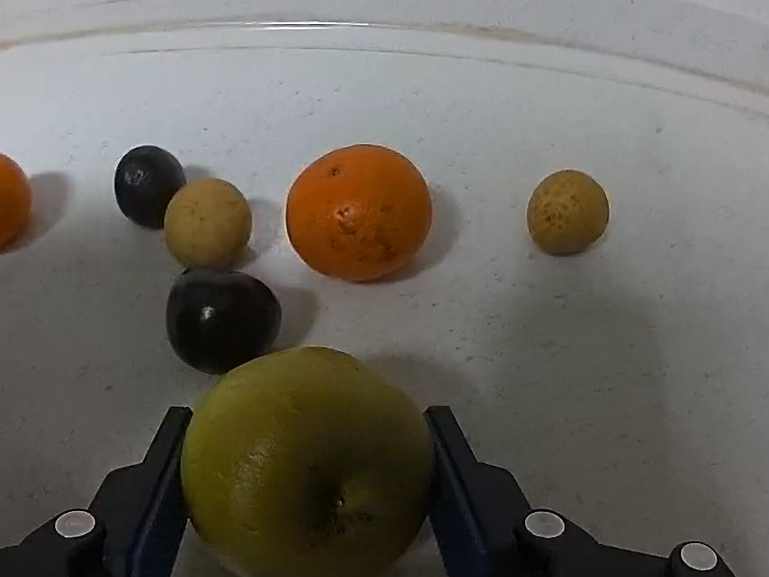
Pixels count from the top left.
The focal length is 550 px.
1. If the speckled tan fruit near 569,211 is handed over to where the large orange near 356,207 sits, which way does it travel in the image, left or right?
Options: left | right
left
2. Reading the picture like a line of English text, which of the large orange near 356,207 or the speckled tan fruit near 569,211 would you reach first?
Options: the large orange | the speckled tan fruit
the large orange
